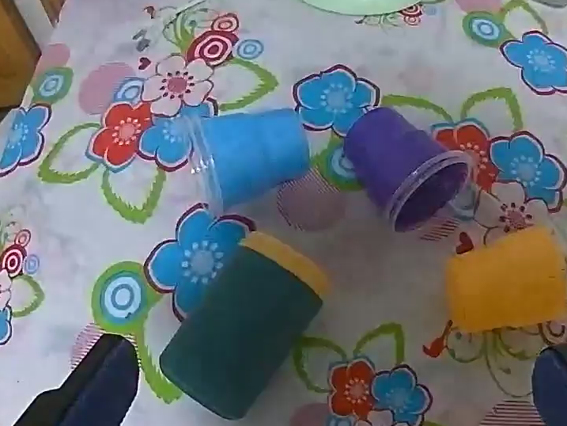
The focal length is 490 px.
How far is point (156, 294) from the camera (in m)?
0.34
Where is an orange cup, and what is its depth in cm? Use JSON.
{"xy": [514, 283], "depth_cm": 28.4}
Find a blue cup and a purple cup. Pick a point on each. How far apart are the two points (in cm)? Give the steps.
Blue cup: at (241, 154), depth ≈ 32.5 cm
Purple cup: at (408, 175), depth ≈ 30.7 cm
Gap in the image plane ≈ 11.1 cm
Depth gap = 32.5 - 30.7 = 1.8 cm
Total distance = sqrt(gap in the image plane^2 + depth gap^2) = sqrt(11.1^2 + 1.8^2) = 11.2 cm
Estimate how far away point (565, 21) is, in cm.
49.3
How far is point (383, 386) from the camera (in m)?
0.31
